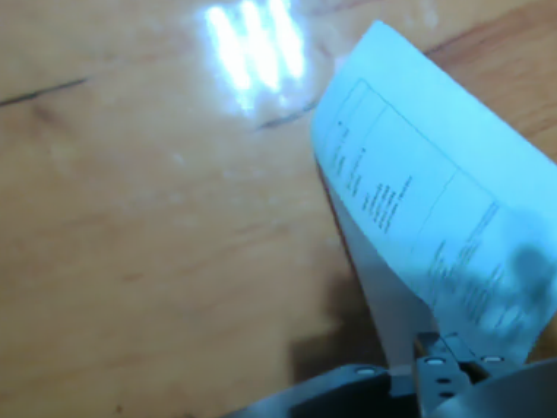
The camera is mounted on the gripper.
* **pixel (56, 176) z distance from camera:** 0.432 m
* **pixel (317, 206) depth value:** 0.429 m
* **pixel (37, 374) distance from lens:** 0.445 m
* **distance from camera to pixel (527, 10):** 0.413 m
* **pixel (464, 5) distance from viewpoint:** 0.414 m
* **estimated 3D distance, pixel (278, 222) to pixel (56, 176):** 0.144 m
